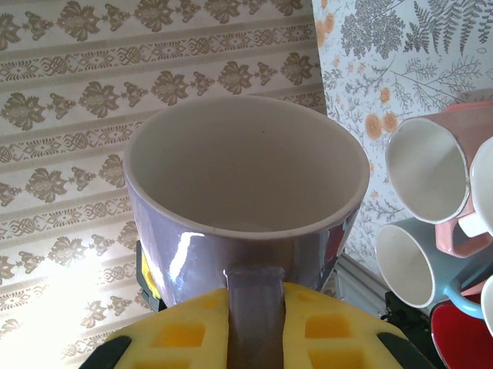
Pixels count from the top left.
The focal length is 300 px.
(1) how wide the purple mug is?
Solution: approx. 0.077 m
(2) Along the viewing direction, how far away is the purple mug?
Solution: approx. 0.160 m
